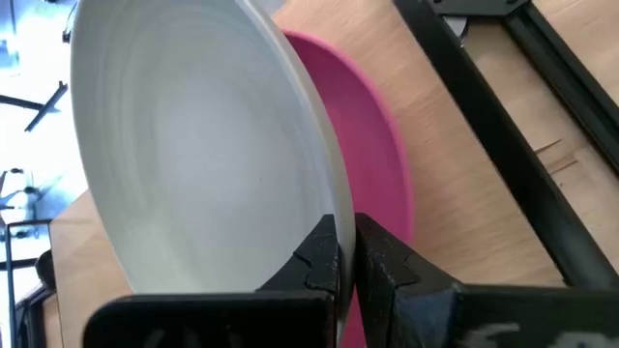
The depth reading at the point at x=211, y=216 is 16.4 cm.
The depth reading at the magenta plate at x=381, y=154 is 15.4 cm.
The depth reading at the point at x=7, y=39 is 334.3 cm.
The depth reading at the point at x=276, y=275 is 6.4 cm.
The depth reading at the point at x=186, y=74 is 15.0 cm.
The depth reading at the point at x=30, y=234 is 256.3 cm.
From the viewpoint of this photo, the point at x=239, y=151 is 14.3 cm away.
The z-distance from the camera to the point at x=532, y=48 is 25.0 cm.
